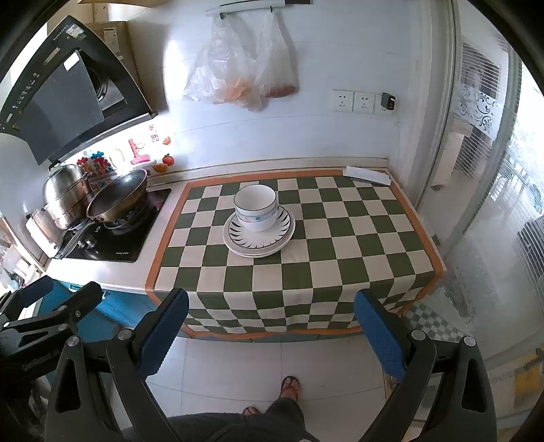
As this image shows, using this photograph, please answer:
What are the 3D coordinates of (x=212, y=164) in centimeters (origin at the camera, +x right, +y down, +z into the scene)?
(-25.6, -27.7, 87.1)

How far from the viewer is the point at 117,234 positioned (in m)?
0.69

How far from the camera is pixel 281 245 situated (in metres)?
0.54

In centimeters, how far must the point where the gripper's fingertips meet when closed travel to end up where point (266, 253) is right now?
39.8

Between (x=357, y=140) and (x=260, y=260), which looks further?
(x=357, y=140)

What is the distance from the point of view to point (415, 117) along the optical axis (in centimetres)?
57.4

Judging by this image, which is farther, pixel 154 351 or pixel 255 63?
pixel 255 63

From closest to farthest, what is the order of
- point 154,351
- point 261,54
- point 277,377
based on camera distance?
point 154,351 → point 261,54 → point 277,377

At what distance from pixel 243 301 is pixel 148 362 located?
18.77 inches

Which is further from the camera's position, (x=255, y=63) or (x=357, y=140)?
(x=357, y=140)

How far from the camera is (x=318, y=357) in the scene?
3.273 feet

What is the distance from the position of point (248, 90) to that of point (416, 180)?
2.389ft

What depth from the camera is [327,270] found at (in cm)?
52.1

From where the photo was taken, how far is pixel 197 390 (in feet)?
2.92

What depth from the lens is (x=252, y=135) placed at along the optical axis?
773 millimetres

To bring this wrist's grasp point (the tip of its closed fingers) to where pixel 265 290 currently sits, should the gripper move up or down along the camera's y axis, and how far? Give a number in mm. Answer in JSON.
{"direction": "down", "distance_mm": 117}

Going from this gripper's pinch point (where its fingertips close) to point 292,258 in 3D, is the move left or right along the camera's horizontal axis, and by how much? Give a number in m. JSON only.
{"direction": "right", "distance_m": 0.058}

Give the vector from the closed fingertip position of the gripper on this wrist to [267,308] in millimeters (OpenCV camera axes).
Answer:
(-9, 183, 417)

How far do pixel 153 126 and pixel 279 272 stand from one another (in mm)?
767

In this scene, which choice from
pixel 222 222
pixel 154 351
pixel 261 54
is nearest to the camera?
pixel 154 351

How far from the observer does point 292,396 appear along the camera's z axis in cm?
80.8

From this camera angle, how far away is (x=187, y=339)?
1.12 meters

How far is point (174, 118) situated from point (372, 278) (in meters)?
0.88

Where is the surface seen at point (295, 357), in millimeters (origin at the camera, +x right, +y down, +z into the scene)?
(139, 723, 1013)

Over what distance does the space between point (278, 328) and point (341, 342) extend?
615mm

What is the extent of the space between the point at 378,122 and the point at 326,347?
1160 millimetres

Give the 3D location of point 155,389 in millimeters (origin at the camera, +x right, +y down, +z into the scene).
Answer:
(-709, 996, 868)
